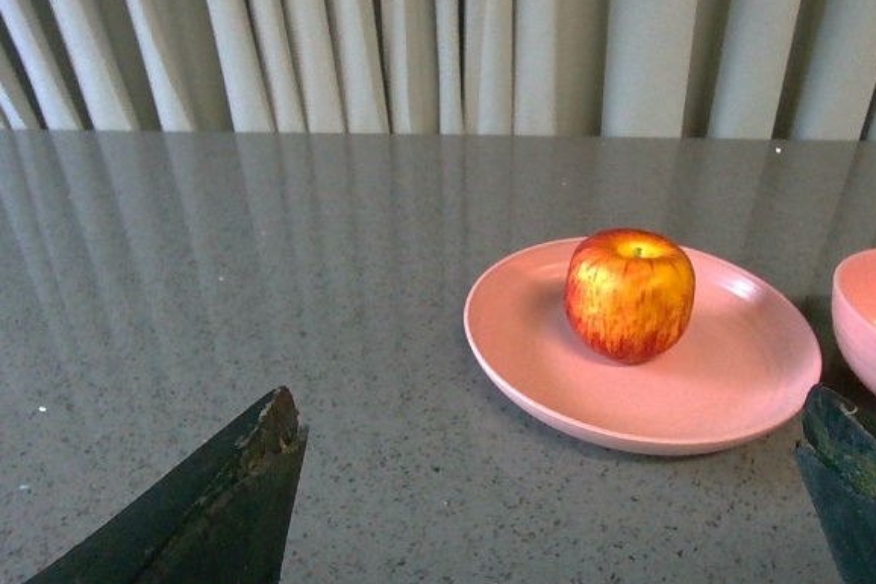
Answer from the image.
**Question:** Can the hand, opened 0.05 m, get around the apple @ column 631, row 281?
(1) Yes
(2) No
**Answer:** (2) No

